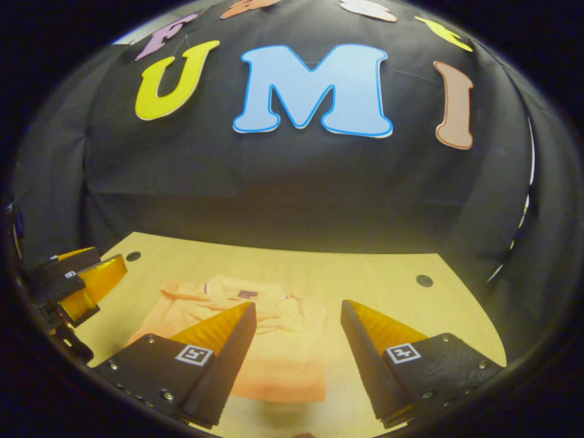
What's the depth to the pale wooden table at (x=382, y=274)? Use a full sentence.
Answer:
The distance from the camera to the pale wooden table at (x=382, y=274) is 435 mm.
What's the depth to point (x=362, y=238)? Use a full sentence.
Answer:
The distance from the camera to point (x=362, y=238) is 495 mm.
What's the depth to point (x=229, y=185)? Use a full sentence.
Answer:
The distance from the camera to point (x=229, y=185) is 448 mm.
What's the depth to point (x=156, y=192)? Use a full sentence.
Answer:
The distance from the camera to point (x=156, y=192) is 471 mm.
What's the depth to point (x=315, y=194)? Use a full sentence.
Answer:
The distance from the camera to point (x=315, y=194) is 441 mm.
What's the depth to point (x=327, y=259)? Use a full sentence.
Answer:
The distance from the camera to point (x=327, y=259) is 496 mm.
